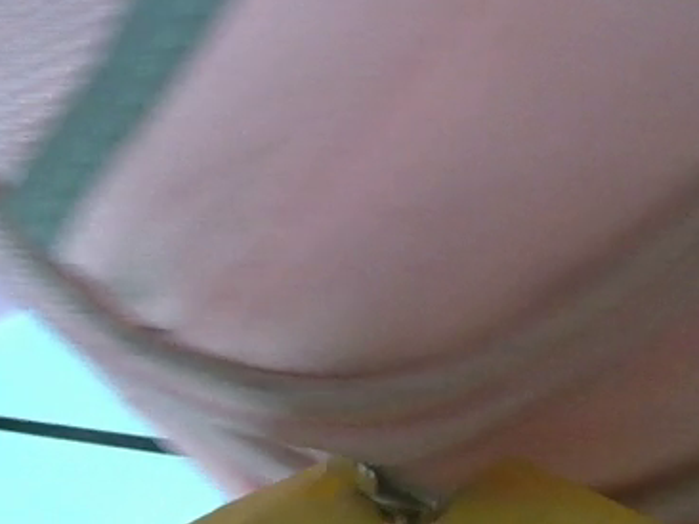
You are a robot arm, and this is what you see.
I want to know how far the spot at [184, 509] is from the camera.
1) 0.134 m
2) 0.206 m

2) 0.206 m

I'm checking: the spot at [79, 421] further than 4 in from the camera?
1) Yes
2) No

1) Yes

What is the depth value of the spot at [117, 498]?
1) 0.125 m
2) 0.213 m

2) 0.213 m

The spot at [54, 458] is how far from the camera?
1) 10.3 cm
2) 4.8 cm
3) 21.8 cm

3) 21.8 cm

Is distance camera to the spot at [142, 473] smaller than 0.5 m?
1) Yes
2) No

1) Yes

